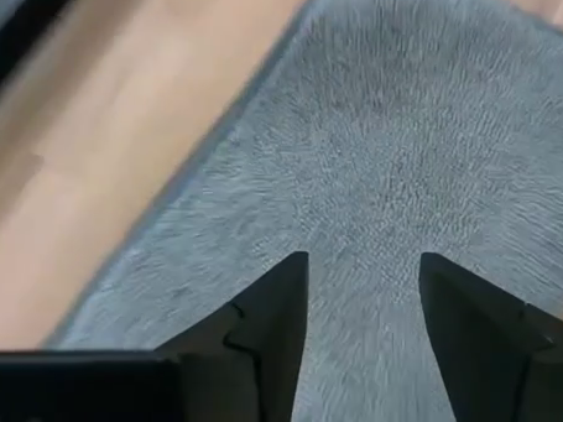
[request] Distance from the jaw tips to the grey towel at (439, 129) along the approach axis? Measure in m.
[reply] 0.065 m from the fingertips.
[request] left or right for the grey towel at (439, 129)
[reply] Right, no doubt.
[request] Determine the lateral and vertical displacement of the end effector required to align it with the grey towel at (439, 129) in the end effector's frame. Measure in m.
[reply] It's 0.032 m to the right and 0.028 m up.
